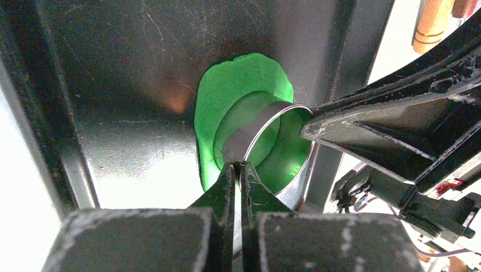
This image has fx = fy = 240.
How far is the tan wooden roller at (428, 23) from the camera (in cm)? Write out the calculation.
Real span: about 3.0 cm
Edge pixels: (420, 20), (445, 29)
Apparent span = sqrt((445 - 420)^2 + (29 - 20)^2) = 27 px
Distance = focal length * real span / apparent span = 240 * 3.0 / 27 = 26.7 cm
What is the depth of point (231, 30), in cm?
12.9
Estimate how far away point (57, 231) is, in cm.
11.6
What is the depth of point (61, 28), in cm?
8.5
